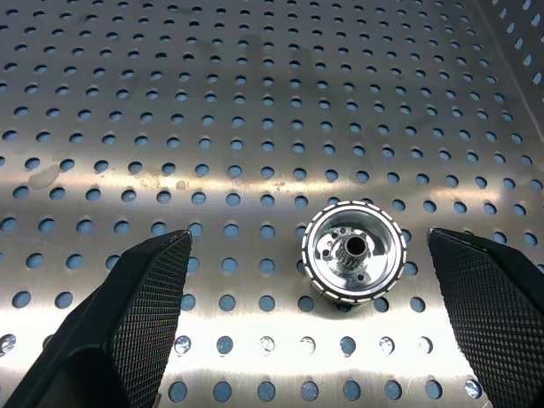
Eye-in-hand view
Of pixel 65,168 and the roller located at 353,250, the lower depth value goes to the roller located at 353,250.
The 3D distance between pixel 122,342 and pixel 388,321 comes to 5.0 in.
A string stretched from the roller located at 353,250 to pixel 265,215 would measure 2.0 in.
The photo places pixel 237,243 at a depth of 6.6 in.
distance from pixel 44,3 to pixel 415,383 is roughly 12.2 in
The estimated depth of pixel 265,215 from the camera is 7.0 in.
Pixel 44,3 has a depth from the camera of 9.1 in.
